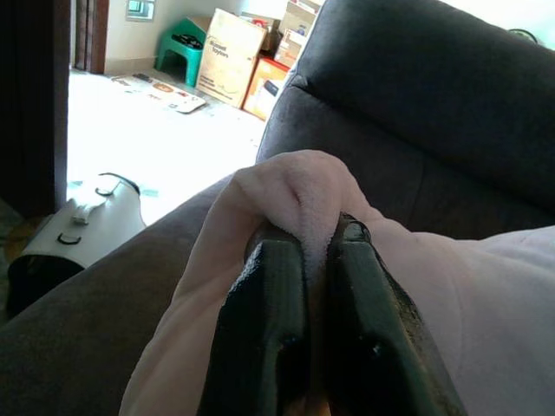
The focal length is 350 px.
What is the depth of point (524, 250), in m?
0.15
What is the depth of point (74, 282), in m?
0.34
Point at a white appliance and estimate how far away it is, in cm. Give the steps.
Position in the image: (79, 228)
Edge pixels: (7, 278), (139, 188)
Size in pixels = sqrt((139 - 7)^2 + (278 - 188)^2) = 160 px
True size: about 39.3 cm
Depth = focal length * true size / size in pixels = 350 * 39.3 / 160 = 86.0 cm
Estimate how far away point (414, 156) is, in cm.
56.7
